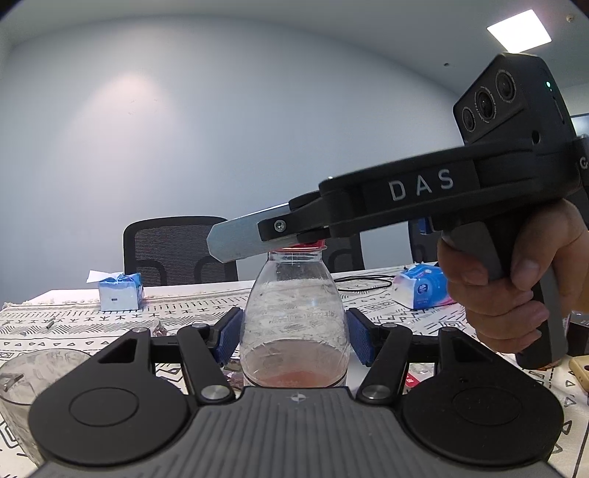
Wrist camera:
farther one between the blue tissue pack at column 423, row 291 and the spot at pixel column 101, row 181:
The spot at pixel column 101, row 181
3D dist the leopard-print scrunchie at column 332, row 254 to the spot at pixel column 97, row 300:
Not in frame
front-most of the spot at pixel column 522, row 334, the spot at pixel column 181, row 114:
The spot at pixel column 522, row 334
blue tissue box position in the image:
column 120, row 292
the patterned tablecloth at column 74, row 324 camera depth:
0.415 m
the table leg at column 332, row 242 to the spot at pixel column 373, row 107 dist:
No table leg visible
